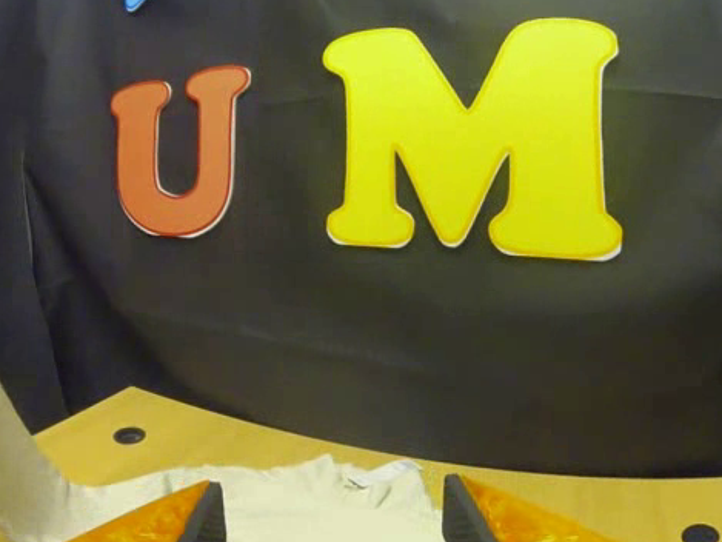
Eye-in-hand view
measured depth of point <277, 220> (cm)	67.8
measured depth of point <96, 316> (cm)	85.5
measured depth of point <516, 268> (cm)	57.6
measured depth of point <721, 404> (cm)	51.5
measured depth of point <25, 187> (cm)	86.5
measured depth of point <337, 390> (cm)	71.7
